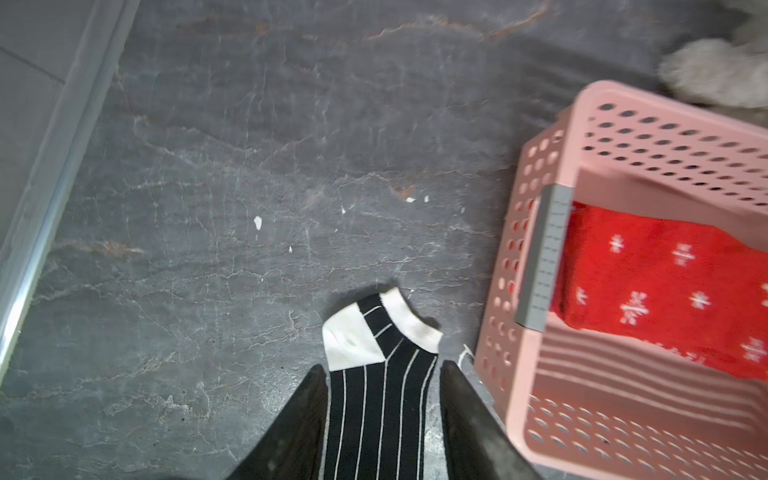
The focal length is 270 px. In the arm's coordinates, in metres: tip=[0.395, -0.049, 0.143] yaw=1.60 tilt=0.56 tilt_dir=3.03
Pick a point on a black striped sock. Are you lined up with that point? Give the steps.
Black striped sock: pixel (374, 447)
Going straight down, the gripper lands at: (370, 308)
Offset right in the picture ≈ 0.004 m
Offset up in the picture ≈ -0.104 m
Picture right, in the arm's axes = (cos(yaw), sin(yaw)) = (cos(1.60), sin(1.60)) = (-0.029, 1.000)
Picture up, in the arm's axes = (-sin(yaw), cos(yaw)) = (-1.000, -0.029)
Move = offset right * picture right + offset up * picture up = 0.004 * (-0.029, 1.000) + (-0.104) * (-1.000, -0.029) = (0.104, 0.007) m
New position = tip + move = (0.395, -0.049) + (0.104, 0.007) = (0.499, -0.042) m
Distance to move = sqrt(0.104^2 + 0.007^2) = 0.104 m
Lined up (within 0.02 m)? 0.104 >= 0.02, so no
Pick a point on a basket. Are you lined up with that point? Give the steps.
Basket: pixel (609, 407)
Going straight down, the gripper lands at: (370, 308)
Offset right in the picture ≈ 0.206 m
Offset up in the picture ≈ -0.082 m
Picture right, in the arm's axes = (cos(yaw), sin(yaw)) = (cos(1.60), sin(1.60)) = (-0.029, 1.000)
Picture up, in the arm's axes = (-sin(yaw), cos(yaw)) = (-1.000, -0.029)
Move = offset right * picture right + offset up * picture up = 0.206 * (-0.029, 1.000) + (-0.082) * (-1.000, -0.029) = (0.076, 0.208) m
New position = tip + move = (0.395, -0.049) + (0.076, 0.208) = (0.471, 0.159) m
Distance to move = sqrt(0.076^2 + 0.208^2) = 0.221 m
Lined up (within 0.02 m)? 0.221 >= 0.02, so no
